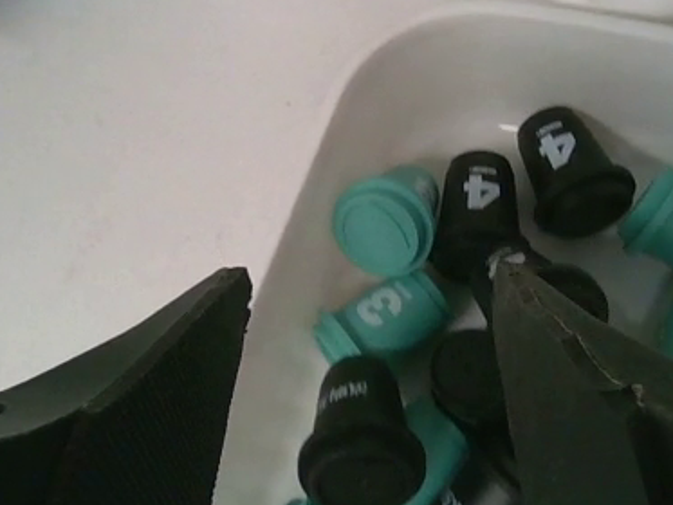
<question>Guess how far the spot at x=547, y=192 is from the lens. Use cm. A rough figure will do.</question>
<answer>24 centimeters</answer>
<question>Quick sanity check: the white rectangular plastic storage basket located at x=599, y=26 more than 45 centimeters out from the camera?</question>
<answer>no</answer>
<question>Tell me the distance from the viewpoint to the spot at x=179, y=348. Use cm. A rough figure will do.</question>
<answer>11 centimeters</answer>
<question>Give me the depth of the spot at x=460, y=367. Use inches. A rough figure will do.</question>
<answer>9 inches</answer>
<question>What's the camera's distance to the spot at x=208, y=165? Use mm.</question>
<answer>314 millimeters</answer>
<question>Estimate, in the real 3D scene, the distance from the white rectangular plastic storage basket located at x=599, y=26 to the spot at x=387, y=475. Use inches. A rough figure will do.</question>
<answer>6 inches</answer>
